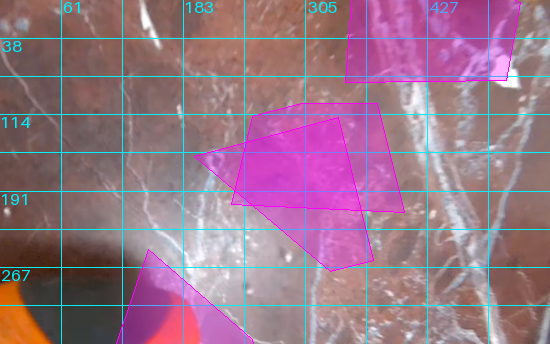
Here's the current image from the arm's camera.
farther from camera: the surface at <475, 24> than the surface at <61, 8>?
Yes.
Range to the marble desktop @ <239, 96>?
10.9cm.
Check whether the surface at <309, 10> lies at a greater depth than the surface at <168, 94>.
Yes.
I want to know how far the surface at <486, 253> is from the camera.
17.8cm.
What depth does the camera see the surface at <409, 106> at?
14.5cm.
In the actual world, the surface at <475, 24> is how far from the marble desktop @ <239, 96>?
9.0cm.
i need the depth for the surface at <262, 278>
11.8cm.
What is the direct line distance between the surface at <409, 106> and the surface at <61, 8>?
10.4cm.
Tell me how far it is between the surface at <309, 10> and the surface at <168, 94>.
4.5cm.
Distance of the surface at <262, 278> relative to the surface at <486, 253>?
10.2cm.
